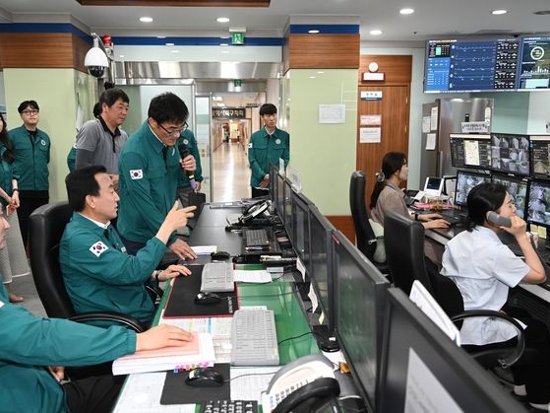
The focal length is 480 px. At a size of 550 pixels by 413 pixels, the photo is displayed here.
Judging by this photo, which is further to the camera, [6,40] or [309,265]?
[6,40]

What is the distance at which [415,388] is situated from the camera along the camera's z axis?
0.84 metres

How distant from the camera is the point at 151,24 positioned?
5.94 metres

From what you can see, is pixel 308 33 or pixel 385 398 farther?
pixel 308 33

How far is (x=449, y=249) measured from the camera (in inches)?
97.8

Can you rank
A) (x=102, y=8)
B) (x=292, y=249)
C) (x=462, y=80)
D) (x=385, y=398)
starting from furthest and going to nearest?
(x=462, y=80), (x=102, y=8), (x=292, y=249), (x=385, y=398)

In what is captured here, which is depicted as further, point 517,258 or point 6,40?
point 6,40

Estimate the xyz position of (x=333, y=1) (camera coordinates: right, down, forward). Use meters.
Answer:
(0.60, -2.11, 4.97)

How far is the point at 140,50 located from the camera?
6319 millimetres

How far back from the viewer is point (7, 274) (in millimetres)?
4113

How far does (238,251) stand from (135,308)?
0.86 metres

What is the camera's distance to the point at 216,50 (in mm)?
6427

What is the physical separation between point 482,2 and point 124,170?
4182 millimetres

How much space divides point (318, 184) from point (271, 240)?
293 cm

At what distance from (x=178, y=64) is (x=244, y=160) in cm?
1345

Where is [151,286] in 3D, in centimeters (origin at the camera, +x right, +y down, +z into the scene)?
(-70, 45, 268)

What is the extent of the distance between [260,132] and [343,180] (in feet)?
4.00

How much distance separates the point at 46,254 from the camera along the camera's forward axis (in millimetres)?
1944

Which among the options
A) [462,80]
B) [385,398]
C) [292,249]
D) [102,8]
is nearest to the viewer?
[385,398]

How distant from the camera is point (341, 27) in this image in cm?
564

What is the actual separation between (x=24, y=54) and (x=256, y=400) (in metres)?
5.42

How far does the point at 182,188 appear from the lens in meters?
4.72

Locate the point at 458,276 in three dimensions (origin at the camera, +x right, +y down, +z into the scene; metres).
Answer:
(0.92, 0.35, 2.44)
